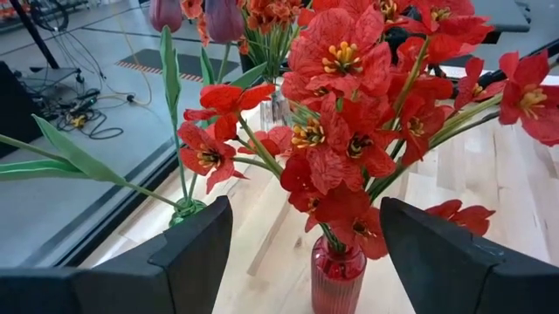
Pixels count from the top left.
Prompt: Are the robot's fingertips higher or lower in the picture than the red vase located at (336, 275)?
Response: higher

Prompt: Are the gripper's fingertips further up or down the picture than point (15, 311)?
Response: up

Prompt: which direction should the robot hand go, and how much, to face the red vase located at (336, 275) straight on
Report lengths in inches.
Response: 1.5 to the right / 5.1 down

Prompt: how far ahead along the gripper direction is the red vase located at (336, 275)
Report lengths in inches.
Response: 4.2

